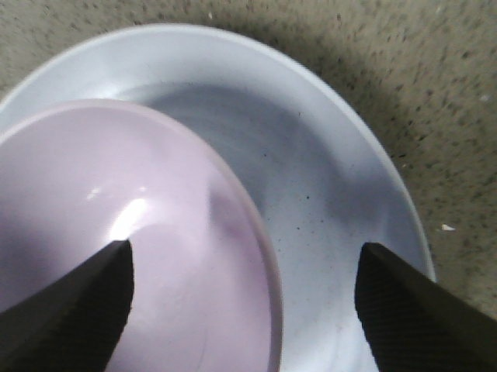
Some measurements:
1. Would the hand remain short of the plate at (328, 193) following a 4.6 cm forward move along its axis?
No
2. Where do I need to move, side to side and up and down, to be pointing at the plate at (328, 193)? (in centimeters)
Right by 3.1 cm, then up by 1.2 cm
